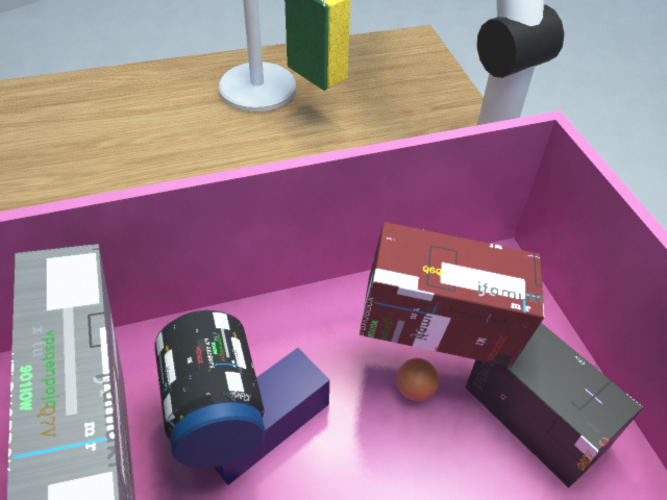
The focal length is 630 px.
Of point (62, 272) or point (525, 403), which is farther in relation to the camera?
point (525, 403)

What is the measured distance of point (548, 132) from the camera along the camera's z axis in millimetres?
607

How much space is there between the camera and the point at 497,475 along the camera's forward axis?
53.9cm

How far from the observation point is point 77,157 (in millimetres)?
801

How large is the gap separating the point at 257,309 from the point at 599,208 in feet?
1.120

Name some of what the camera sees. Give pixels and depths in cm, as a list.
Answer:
- jar [208,390]: 45.3 cm
- ball [417,379]: 55.8 cm
- box [554,404]: 50.2 cm

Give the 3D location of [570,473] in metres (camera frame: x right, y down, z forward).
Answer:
(0.196, 0.185, 0.520)

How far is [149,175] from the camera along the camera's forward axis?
0.782 m

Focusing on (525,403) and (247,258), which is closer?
(525,403)

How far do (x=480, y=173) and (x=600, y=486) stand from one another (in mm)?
302

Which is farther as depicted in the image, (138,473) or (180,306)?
(180,306)

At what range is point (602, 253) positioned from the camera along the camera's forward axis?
1.867 ft

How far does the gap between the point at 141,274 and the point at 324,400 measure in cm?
20.5

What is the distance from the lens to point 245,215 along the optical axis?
0.568 metres

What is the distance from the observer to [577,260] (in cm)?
60.9

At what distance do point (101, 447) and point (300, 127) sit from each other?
574 millimetres

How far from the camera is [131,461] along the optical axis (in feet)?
1.760

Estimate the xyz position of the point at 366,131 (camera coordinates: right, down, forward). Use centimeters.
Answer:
(4.4, -15.9, 84.8)
